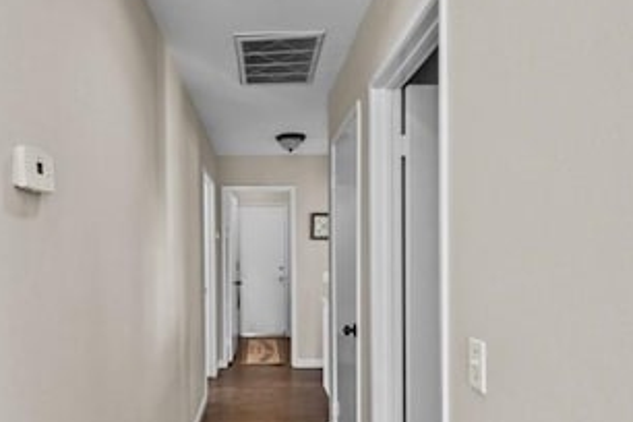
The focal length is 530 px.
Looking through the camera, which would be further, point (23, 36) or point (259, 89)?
point (259, 89)

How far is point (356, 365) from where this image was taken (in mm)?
2803

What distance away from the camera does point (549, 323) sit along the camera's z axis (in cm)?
95

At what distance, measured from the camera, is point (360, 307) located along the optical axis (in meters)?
2.69

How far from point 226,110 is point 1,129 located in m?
3.19

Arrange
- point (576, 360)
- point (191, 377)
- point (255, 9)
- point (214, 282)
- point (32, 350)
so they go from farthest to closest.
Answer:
point (214, 282)
point (191, 377)
point (255, 9)
point (32, 350)
point (576, 360)

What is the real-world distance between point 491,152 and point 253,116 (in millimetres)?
3309

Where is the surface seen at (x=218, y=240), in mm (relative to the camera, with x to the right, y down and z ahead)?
(-1104, 339, 5665)

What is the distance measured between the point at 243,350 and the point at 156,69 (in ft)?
16.4

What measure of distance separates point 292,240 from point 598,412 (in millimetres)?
5247

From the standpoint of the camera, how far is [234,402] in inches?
176

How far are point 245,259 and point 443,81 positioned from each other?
693 cm

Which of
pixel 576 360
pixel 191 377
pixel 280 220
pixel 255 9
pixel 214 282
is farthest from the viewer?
pixel 280 220

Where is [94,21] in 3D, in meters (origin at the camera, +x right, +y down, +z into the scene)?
(-0.68, -0.57, 1.58)

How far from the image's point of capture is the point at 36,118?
1.14m

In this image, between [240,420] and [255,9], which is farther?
[240,420]

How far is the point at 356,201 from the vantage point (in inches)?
109

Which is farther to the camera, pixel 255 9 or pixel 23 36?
pixel 255 9

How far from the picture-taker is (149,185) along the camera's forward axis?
2370mm

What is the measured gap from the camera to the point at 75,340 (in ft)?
4.37

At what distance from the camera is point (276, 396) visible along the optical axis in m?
4.69

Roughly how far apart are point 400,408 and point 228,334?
3.99 meters

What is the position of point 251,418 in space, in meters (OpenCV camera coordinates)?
(-0.54, 1.64, 4.04)
